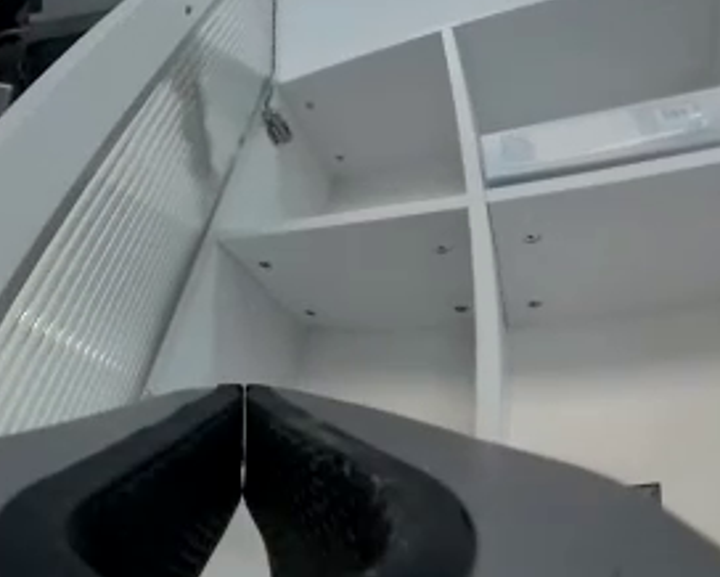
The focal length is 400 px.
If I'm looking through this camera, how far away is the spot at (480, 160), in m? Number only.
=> 0.346
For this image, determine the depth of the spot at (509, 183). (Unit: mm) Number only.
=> 332
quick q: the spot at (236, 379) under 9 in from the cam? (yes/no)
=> no
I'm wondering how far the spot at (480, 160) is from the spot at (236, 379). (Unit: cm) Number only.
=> 34.1
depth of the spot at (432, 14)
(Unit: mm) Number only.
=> 992
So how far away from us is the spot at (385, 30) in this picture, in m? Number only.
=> 1.043
